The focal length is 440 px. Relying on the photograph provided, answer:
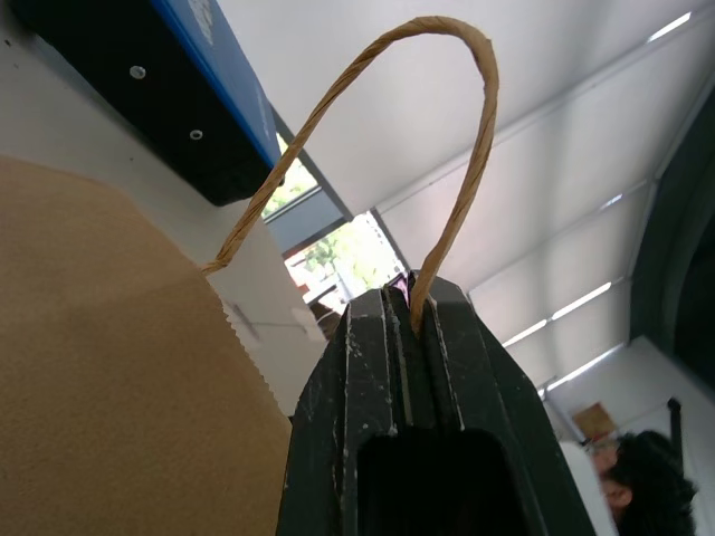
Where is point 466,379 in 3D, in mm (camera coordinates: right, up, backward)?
(15, -15, -60)

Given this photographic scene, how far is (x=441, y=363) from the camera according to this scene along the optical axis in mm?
63

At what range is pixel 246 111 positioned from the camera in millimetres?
479

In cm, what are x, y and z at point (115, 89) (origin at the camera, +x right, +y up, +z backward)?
(-21.5, 15.9, -38.8)

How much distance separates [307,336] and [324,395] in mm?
585

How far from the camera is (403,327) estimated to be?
0.239 ft

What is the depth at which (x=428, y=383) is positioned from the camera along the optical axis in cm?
6.3

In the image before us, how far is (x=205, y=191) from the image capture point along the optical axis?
1.791 ft

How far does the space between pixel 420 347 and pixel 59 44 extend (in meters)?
0.41

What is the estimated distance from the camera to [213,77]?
404 mm

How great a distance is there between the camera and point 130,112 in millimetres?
411

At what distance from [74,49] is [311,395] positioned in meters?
0.41

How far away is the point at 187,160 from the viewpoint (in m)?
0.49

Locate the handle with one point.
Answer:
[369,124]

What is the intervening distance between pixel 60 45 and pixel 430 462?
0.42 metres
